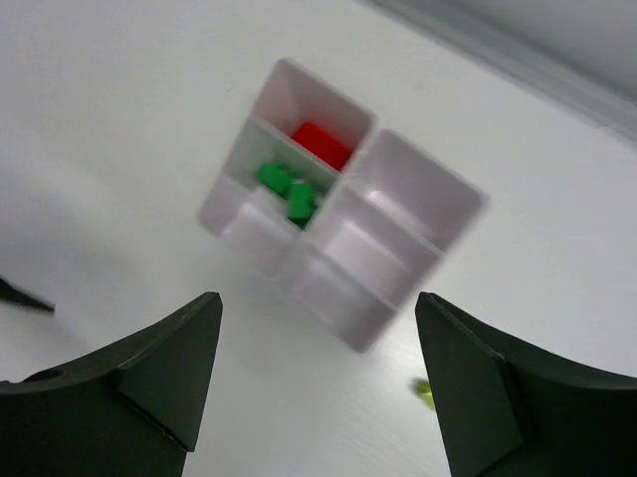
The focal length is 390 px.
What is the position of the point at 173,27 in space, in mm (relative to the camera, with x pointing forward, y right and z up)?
(463, -182, 259)

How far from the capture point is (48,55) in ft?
1.526

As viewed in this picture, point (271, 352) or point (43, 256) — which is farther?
point (43, 256)

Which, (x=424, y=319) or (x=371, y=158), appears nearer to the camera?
(x=424, y=319)

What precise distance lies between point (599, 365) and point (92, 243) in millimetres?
528

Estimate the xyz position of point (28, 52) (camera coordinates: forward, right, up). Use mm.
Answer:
(467, -358, 231)

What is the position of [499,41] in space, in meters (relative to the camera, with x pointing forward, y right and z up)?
(0.437, 0.196, 0.229)

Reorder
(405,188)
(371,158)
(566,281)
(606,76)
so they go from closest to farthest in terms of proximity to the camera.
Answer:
(371,158)
(405,188)
(566,281)
(606,76)

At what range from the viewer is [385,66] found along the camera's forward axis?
43.9 cm

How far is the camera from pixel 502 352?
0.283 feet

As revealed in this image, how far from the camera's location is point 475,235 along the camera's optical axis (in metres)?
0.399

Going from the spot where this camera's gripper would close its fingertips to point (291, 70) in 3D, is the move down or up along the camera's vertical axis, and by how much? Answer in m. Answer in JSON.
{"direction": "up", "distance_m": 0.158}

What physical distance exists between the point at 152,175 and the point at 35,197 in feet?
0.444

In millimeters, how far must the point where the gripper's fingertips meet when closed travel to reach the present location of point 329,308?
247

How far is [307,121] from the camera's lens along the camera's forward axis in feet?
1.220

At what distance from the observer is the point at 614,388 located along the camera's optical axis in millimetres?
50

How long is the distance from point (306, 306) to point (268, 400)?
9.8cm

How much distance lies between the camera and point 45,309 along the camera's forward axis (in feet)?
0.824

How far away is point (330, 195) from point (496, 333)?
0.216 meters

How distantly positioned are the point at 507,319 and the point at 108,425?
0.381 meters

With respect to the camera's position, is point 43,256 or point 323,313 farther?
point 43,256

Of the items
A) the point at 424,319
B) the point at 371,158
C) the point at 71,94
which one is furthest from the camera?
the point at 71,94

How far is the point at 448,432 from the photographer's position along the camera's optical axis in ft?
0.371

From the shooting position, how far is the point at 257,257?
405mm

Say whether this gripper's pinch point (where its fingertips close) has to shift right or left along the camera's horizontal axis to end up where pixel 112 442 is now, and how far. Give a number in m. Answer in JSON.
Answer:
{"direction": "left", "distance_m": 0.037}

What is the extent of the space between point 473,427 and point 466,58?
1.447 ft

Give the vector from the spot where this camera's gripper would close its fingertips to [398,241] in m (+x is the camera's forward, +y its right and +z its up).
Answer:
(0.192, 0.066, 0.023)
